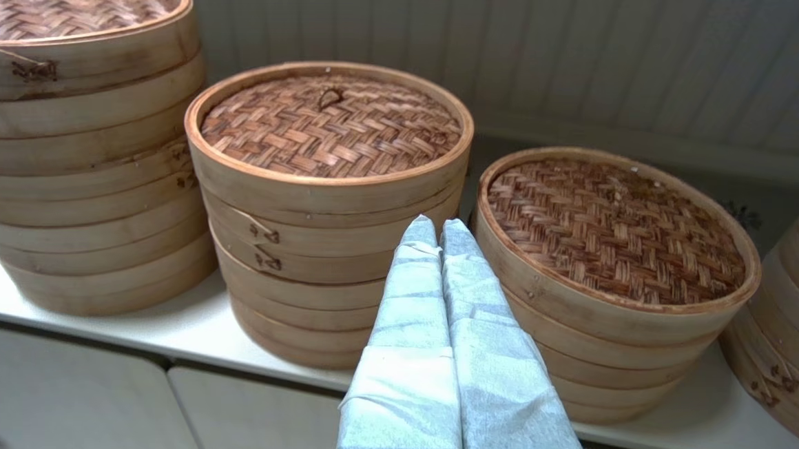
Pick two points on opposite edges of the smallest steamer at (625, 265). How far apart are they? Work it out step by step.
Actual size ≈ 25.9 cm
Edge pixels: (562, 148), (685, 374)
Apparent size = sqrt((685 - 562)^2 + (374 - 148)^2) = 257 px
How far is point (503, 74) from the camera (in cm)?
81.6
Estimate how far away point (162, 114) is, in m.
0.432
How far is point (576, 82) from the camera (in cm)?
80.0
